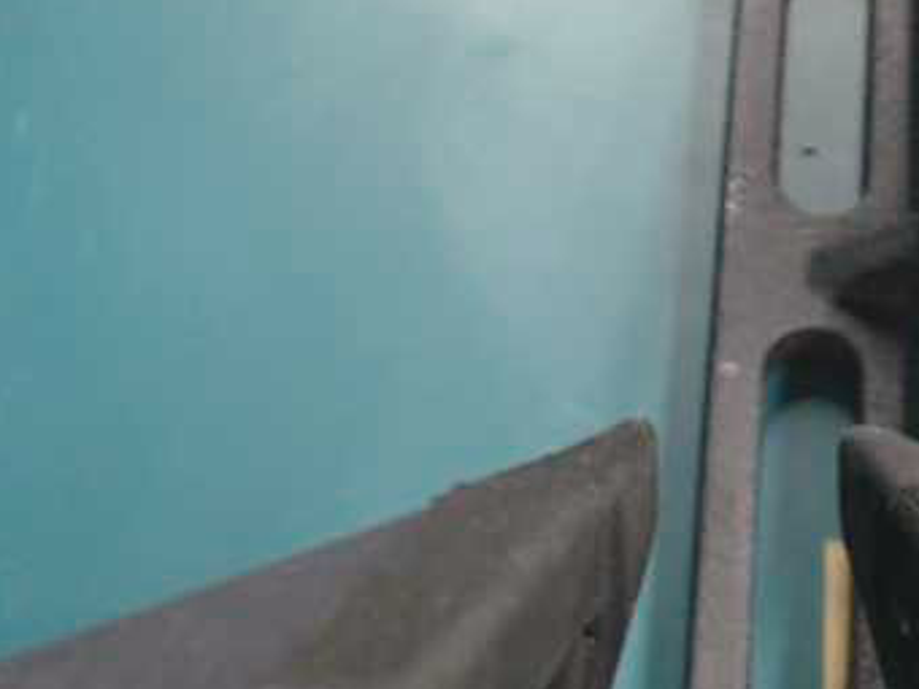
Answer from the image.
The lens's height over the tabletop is 26.1 centimeters.
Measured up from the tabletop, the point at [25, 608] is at 0.0 centimeters.
